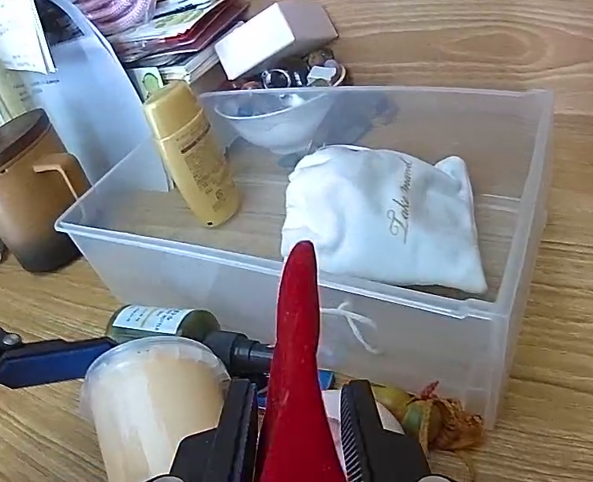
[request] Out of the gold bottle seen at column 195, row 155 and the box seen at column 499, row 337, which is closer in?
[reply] The box
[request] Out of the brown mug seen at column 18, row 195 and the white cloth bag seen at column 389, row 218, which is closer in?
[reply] The white cloth bag
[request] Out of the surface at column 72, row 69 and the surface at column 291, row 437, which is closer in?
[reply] The surface at column 291, row 437
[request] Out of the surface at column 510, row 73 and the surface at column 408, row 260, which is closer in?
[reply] The surface at column 408, row 260
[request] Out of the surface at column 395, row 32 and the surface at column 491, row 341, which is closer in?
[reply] The surface at column 491, row 341
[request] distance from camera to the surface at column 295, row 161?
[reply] Approximately 15.0 inches
